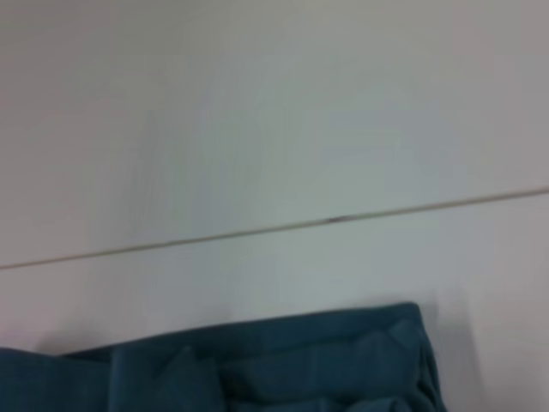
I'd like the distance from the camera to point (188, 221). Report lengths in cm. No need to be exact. roughly 35 cm
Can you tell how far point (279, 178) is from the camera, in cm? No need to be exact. roughly 34 cm
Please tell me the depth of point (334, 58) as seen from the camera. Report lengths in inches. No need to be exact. roughly 15 in
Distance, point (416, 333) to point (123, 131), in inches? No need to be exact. roughly 11 in
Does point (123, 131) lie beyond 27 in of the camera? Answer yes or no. no
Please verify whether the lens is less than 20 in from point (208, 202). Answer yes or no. yes
